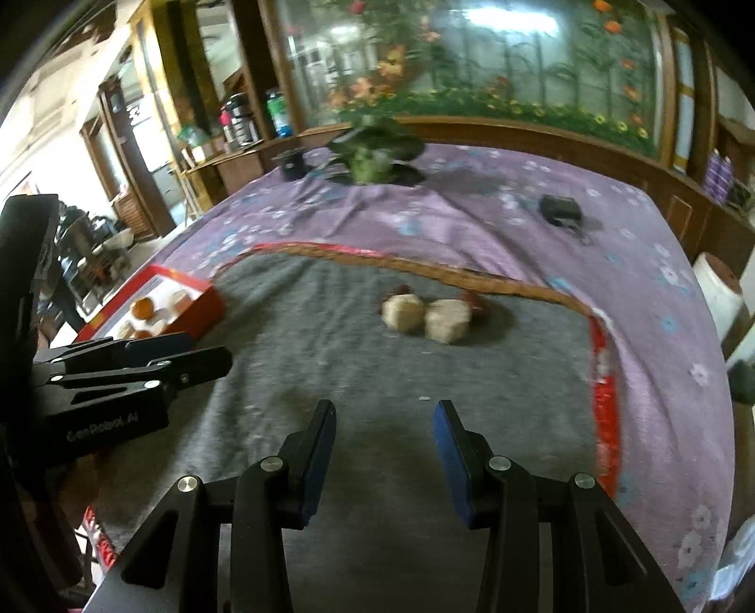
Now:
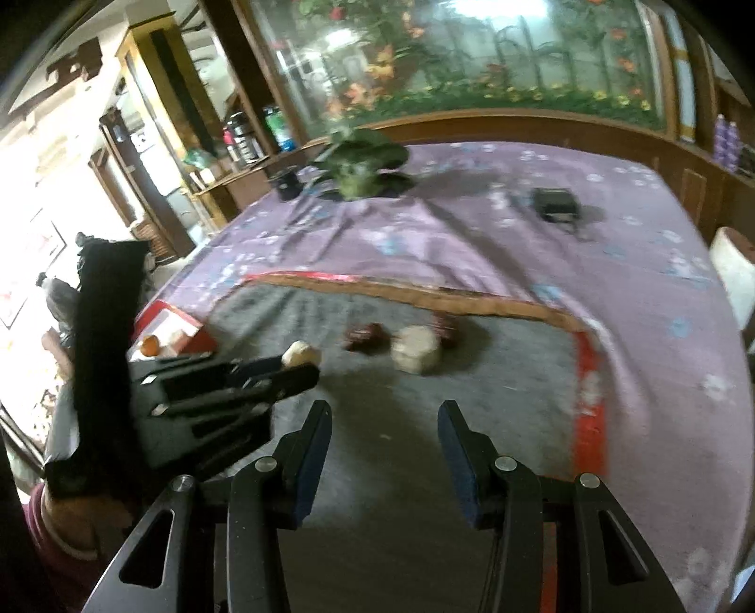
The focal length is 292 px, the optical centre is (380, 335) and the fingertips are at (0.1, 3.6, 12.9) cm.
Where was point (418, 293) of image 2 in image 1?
[445, 271]
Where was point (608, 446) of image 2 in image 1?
[618, 411]
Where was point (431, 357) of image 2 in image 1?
[461, 328]
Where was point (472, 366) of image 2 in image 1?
[500, 338]
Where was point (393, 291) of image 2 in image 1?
[420, 268]
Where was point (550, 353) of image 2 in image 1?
[569, 331]
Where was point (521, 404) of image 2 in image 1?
[546, 371]
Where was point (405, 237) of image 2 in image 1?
[424, 222]
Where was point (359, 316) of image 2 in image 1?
[386, 287]
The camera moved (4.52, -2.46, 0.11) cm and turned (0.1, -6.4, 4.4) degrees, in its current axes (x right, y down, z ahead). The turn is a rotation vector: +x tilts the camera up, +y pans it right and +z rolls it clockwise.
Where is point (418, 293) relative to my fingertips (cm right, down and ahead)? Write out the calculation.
Same point in image 1: (445, 271)
Lens distortion: small
Without the rotation = (445, 271) rotated by (-0.1, 6.4, -4.4) degrees = (475, 263)
Disparity in x = 475 − 418 = 57 px
Pixels from centre = 475 − 380 = 95 px
Depth = (focal length × move right − pixels from centre × move ahead) ÷ disparity = (292 × 4.52 − 95 × 0.11) ÷ 57 = (1319.84 − 10.45) ÷ 57 = 1309.39 ÷ 57 = 23.0 cm
Right of the camera = (x − centre x) × depth ÷ focal length = (418 − 380) × 23.0 ÷ 292 = 3.0 cm
Down from the camera = (y − centre y) × depth ÷ focal length = (293 − 335) × 23.0 ÷ 292 = -3.3 cm
From the fingertips = (right, down, depth) − fingertips = (3.0, -3.3, 23.0) − (0.1, 3.6, 12.9) = (2.9, -6.9, 10.1) cm
Between the fingers? no
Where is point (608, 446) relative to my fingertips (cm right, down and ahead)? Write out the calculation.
Same point in image 1: (618, 411)
Lens distortion: too large to triangulate
Depth by eye ≈ 11.5 cm
Right of the camera ≈ 12.5 cm
Down from the camera ≈ 6.1 cm
From the fingertips = (right, down, depth) − fingertips = (12.5, 6.1, 11.5) − (0.1, 3.6, 12.9) = (12.4, 2.5, -1.4) cm
Between the fingers? no
